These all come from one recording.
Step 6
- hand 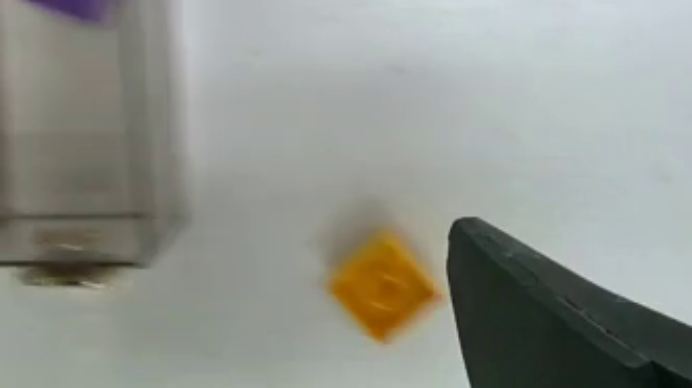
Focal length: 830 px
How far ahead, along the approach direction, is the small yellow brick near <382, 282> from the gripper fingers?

74 mm.

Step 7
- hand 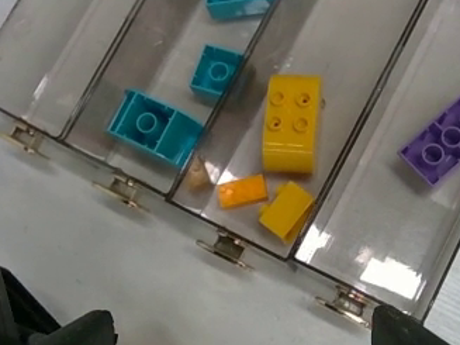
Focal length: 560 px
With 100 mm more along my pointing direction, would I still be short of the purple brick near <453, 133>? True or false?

True.

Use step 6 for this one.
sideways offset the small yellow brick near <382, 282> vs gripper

60 mm right.

